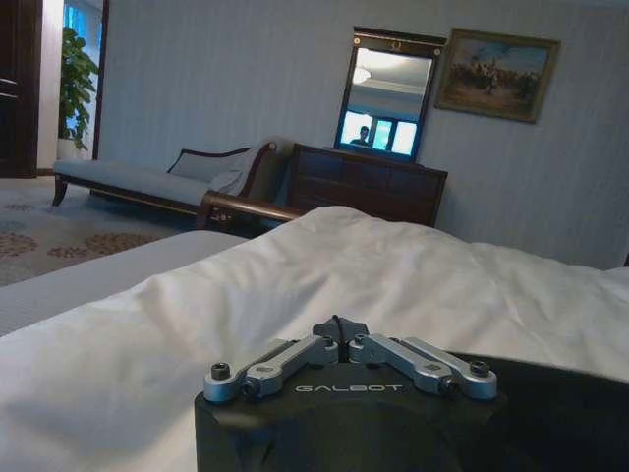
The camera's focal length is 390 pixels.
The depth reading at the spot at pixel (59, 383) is 0.22 m.
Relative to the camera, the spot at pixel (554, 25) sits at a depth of 2.91 m.
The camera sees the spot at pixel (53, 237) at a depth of 2.45 m.
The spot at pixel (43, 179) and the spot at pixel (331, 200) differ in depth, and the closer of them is the spot at pixel (331, 200).
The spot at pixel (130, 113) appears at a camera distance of 3.68 m.
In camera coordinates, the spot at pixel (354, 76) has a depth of 3.21 m.
